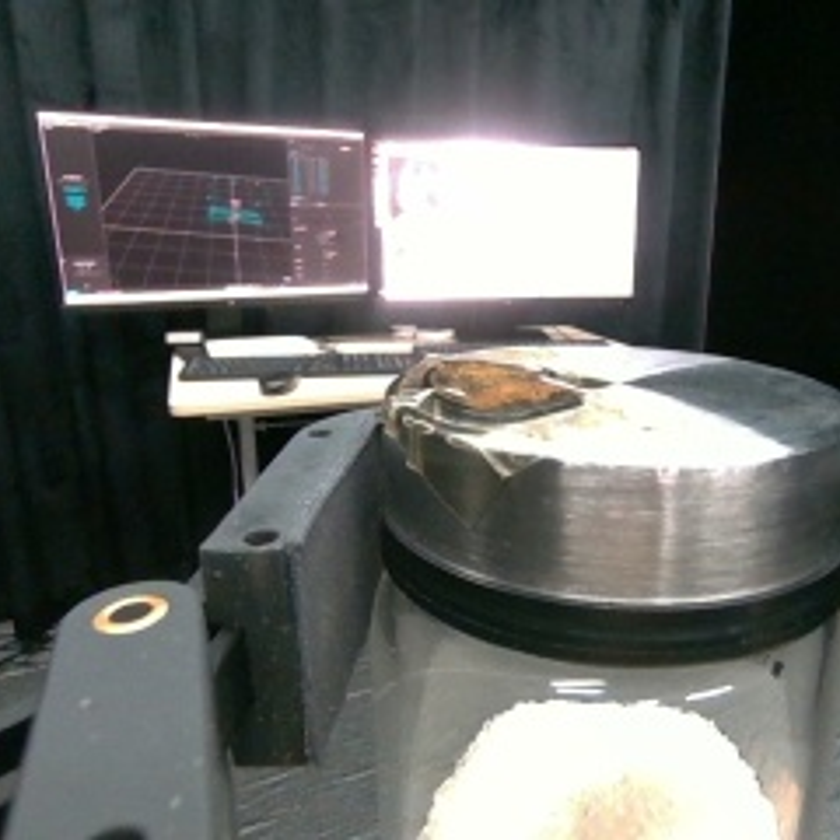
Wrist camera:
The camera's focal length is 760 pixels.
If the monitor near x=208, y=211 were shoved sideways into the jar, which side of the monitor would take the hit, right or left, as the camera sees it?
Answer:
right
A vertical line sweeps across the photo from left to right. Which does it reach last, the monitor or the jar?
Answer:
the jar
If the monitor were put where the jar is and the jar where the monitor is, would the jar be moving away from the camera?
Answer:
yes
